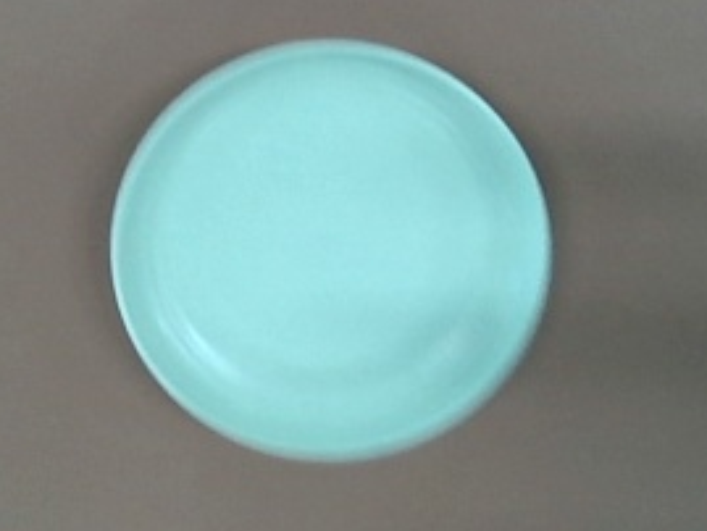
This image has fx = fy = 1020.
* **depth of the spot at x=216, y=513:** 53.3 cm
* **distance from camera to the spot at x=85, y=424:** 51.3 cm
* **camera range to the spot at x=695, y=109:** 47.8 cm
* **measured distance the spot at x=27, y=416 to the spot at x=695, y=109:** 35.6 cm
* **measured depth of the spot at x=11, y=332:** 49.4 cm
* **depth to the spot at x=27, y=416:** 51.0 cm
* **the spot at x=547, y=203 distance from lens:** 48.8 cm
* **distance between the spot at x=85, y=424 and the spot at x=216, y=513:** 8.3 cm
